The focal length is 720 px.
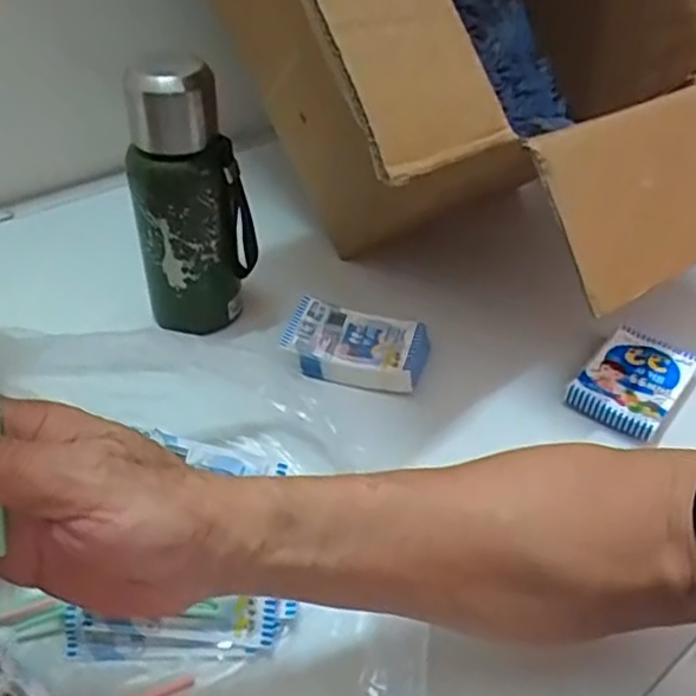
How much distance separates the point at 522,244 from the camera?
2.271ft

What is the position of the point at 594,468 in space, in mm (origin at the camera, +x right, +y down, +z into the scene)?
(119, 58, 348)

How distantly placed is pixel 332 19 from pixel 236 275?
0.25 m

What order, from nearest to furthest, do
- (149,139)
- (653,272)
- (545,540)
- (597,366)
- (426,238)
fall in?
1. (545,540)
2. (149,139)
3. (597,366)
4. (653,272)
5. (426,238)

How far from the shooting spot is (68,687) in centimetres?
38.0

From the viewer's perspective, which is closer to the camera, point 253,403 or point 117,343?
point 117,343

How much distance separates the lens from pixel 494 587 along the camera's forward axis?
0.32m

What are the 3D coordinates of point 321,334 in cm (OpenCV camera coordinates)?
(-2.2, -1.1, 58.5)

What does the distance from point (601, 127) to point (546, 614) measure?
0.34 metres

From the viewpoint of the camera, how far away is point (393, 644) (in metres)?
0.39

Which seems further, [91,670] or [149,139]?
[149,139]

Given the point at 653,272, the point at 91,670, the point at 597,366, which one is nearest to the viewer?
the point at 91,670

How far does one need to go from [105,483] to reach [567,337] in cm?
63.1

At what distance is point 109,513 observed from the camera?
0.26 m

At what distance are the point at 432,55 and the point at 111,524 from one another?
322 mm

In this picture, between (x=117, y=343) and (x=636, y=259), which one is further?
(x=636, y=259)

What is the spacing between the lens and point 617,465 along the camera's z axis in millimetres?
351

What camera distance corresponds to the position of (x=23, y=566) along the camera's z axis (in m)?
0.30

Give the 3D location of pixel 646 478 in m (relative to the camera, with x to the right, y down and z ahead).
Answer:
(0.141, 0.062, 0.342)

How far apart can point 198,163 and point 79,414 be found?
288 mm

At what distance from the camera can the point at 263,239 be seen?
0.82 metres

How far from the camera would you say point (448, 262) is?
75.3 cm

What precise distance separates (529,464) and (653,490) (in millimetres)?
57
